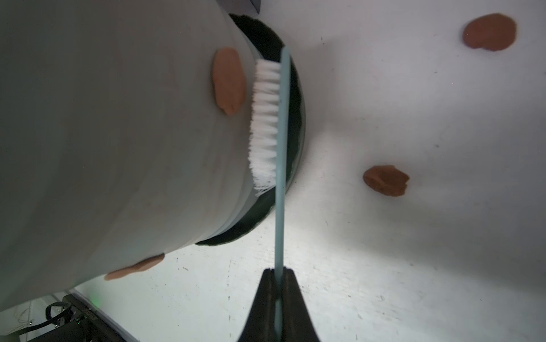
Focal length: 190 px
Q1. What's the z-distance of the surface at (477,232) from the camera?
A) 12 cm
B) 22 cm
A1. A

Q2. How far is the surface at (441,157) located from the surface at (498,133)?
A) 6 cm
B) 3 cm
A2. B

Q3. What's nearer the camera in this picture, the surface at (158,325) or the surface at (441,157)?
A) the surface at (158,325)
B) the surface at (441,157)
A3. B

